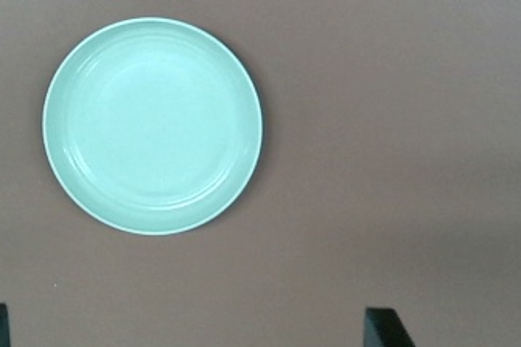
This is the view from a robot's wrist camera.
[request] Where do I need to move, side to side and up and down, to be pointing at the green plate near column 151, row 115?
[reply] Left by 6.1 cm, up by 0.0 cm.
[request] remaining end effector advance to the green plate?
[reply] 40.5 cm.
